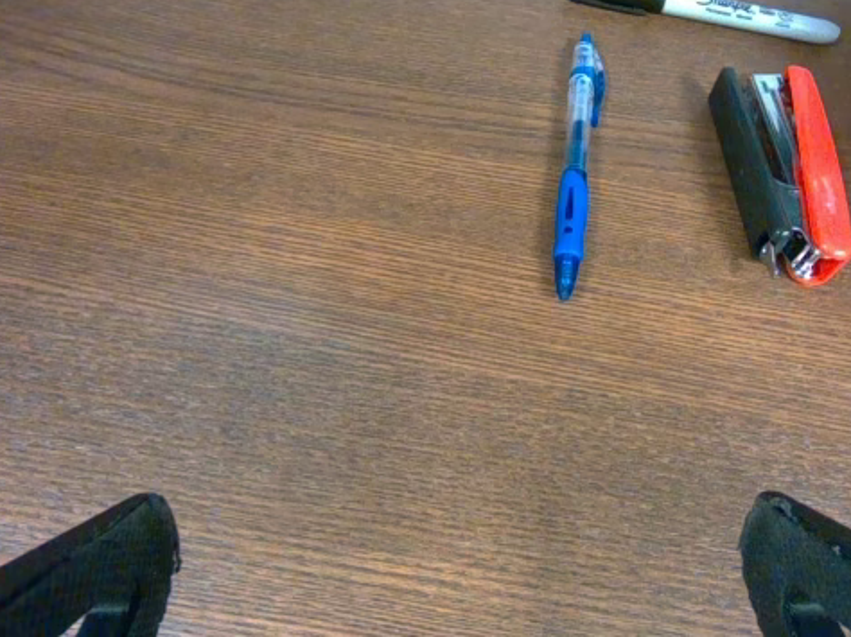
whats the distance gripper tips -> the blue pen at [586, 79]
Distance is 0.22 metres.
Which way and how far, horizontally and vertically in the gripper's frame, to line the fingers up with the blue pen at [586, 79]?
Shift 0.05 metres to the right and 0.05 metres up.
